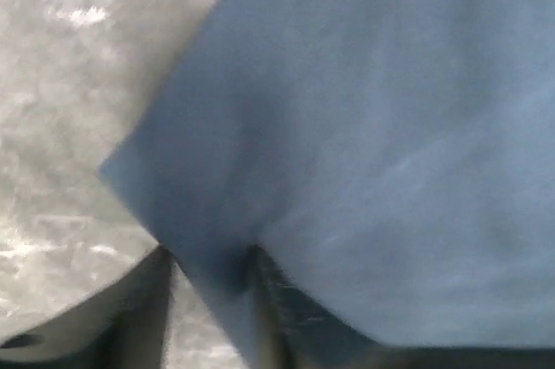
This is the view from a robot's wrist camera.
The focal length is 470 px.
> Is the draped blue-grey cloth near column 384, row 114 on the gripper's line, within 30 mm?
No
